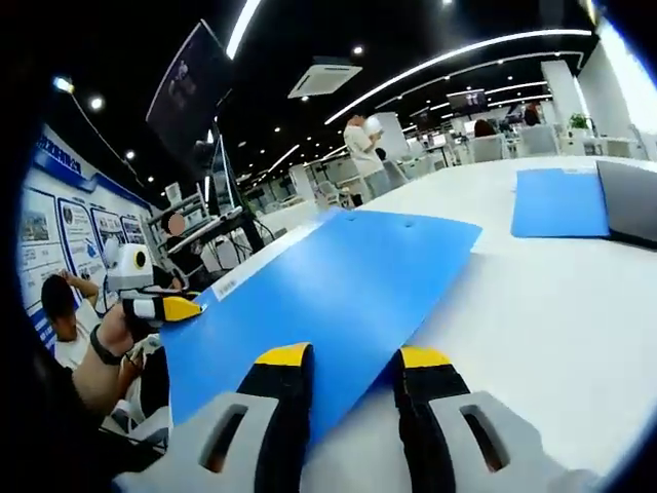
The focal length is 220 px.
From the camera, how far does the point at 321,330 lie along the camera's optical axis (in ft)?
0.465

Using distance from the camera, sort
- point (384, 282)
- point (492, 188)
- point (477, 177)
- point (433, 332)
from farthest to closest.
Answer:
point (477, 177) → point (492, 188) → point (384, 282) → point (433, 332)

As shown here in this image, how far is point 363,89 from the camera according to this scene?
3.803 metres

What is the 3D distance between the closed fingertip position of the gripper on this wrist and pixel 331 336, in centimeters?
2.5

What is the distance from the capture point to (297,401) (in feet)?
0.214

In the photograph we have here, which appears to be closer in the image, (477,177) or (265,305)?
(265,305)

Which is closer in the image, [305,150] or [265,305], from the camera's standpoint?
[265,305]

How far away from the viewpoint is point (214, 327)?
17.7 centimetres

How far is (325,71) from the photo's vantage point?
2.417 m

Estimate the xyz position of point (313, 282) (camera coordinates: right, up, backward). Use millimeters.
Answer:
(-34, -30, -194)

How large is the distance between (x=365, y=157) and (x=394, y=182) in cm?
49.5

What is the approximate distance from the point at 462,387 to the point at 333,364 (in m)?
0.073

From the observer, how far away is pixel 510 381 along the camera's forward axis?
0.245 feet

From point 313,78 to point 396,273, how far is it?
3578 mm

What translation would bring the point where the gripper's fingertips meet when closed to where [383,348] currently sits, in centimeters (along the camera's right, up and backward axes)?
(0.7, -0.1, 1.4)

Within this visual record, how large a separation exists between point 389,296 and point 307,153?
5.820 metres

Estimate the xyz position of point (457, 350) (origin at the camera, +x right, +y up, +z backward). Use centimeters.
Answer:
(6.5, -6.2, -11.2)

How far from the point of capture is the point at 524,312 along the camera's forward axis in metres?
0.109

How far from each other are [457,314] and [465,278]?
1.81 inches

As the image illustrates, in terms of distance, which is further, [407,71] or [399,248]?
[407,71]

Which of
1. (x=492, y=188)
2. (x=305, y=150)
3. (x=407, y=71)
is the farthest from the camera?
(x=305, y=150)

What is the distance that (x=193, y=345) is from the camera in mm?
159

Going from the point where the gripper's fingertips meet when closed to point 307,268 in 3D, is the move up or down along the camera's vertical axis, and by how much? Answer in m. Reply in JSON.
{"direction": "up", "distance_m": 0.036}

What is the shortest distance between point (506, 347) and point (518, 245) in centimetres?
13.4

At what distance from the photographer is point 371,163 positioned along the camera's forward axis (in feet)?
7.638

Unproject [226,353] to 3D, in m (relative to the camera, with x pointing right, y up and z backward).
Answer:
(-0.104, -0.086, -0.143)

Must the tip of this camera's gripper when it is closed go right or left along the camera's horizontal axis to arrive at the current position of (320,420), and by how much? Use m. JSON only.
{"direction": "left", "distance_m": 0.026}
